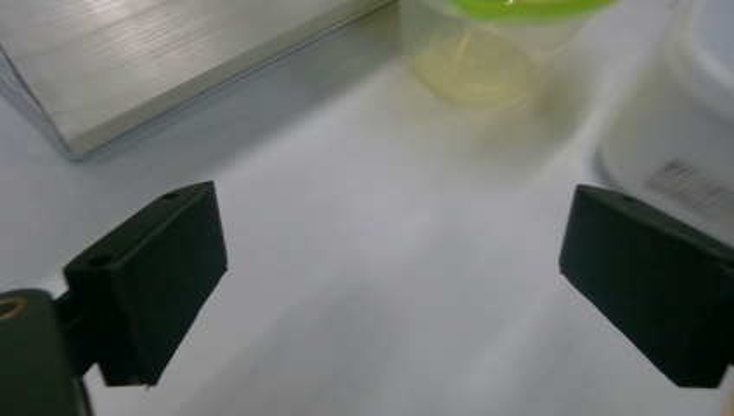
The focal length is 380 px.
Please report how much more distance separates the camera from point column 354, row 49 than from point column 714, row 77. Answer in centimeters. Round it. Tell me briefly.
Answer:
10cm behind.
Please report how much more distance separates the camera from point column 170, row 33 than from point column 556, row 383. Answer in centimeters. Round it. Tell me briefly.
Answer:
7cm behind.
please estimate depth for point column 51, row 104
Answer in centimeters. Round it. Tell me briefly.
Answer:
16cm, roughly.
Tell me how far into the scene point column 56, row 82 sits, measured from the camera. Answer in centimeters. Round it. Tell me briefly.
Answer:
Estimated at 17cm.
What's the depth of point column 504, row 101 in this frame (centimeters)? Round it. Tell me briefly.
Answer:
Its depth is about 19cm.
